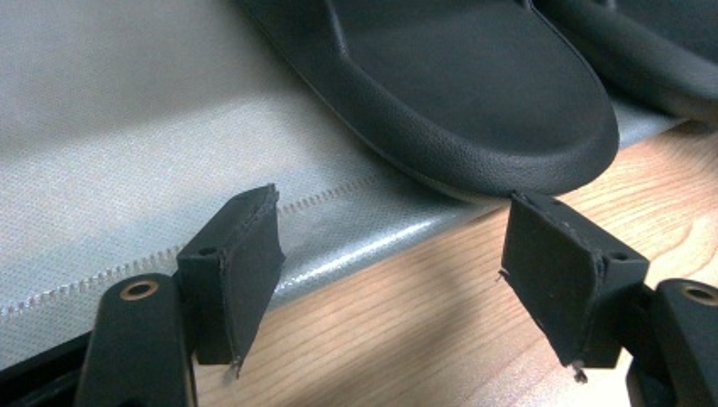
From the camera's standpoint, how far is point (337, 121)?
14.5cm

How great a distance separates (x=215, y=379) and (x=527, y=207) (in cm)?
8.8

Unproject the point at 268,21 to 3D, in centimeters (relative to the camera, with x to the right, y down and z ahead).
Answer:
(-3.5, -7.1, 14.2)

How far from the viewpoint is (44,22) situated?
0.157 meters

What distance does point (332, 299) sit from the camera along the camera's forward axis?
11.0cm

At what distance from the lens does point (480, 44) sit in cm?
13.4

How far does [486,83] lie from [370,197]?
0.179 feet

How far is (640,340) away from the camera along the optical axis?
0.064 m

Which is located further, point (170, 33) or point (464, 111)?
point (170, 33)

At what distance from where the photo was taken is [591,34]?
0.493ft

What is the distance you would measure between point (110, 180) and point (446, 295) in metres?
0.115

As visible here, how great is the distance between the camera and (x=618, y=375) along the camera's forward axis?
0.296ft

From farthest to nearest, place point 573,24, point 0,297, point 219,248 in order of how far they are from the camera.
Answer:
point 573,24 > point 0,297 > point 219,248

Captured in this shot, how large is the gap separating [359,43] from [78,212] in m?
0.104

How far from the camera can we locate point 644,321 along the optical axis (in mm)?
64

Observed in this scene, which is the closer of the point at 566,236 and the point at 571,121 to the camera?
the point at 566,236

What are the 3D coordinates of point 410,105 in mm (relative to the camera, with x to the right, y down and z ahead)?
(15, -29, 111)

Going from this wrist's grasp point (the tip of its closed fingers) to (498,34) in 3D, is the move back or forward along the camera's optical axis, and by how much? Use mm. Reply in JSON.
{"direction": "forward", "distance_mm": 26}

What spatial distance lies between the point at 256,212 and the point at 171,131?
7.5cm

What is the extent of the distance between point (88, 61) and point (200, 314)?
138mm

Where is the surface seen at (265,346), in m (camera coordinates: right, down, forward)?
(-0.026, 0.039, 0.101)

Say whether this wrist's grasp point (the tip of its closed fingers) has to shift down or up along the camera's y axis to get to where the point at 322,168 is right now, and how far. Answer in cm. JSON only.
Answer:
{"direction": "up", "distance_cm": 2.0}

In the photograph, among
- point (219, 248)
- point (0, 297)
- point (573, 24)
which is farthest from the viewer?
point (573, 24)

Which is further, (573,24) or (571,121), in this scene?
(573,24)

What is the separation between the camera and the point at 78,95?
13.8 centimetres

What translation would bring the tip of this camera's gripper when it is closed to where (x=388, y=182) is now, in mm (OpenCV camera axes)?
(1, -15, 17)

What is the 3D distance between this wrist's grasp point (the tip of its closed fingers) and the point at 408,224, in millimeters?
9
